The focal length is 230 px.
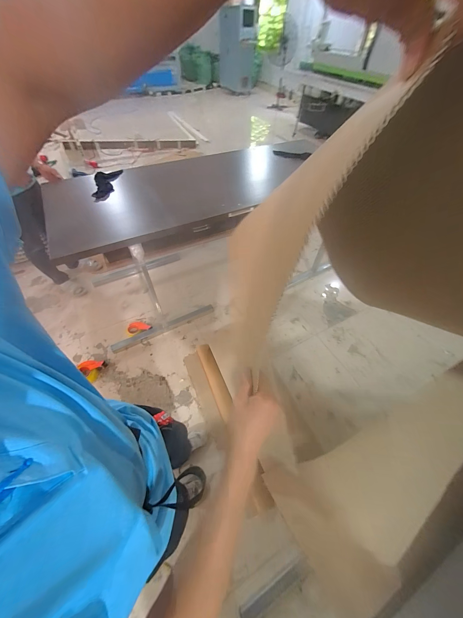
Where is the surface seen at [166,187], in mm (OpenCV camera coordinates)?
(-394, -740, 1370)

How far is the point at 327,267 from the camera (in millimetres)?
2095

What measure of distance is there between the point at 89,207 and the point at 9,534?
5.559ft

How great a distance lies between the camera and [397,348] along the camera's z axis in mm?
1596

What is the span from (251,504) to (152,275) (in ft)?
5.909

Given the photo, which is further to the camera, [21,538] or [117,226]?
[117,226]

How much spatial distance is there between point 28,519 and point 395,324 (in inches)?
81.43

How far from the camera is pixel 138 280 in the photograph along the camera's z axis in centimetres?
205.0

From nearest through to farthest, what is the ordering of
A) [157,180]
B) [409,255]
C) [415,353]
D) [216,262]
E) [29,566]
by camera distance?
[29,566] < [409,255] < [157,180] < [415,353] < [216,262]

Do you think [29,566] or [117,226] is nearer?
[29,566]

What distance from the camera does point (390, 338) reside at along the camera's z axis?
1.648 m

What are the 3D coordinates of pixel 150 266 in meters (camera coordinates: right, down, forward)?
(-0.781, -0.408, 2.183)

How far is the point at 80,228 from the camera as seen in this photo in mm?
1522

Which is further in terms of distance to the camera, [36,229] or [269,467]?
[36,229]

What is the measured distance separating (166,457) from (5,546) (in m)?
0.430

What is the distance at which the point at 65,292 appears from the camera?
1771mm

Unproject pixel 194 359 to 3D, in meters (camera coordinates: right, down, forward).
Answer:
(-0.259, 0.356, 1.593)

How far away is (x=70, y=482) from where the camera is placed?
0.662 ft

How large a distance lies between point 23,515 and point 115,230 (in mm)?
1627

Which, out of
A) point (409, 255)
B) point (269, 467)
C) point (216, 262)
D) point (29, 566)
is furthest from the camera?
point (216, 262)

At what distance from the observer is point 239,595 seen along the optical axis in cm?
97.2

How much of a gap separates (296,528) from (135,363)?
125.9 cm

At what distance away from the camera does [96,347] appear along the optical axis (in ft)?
5.179
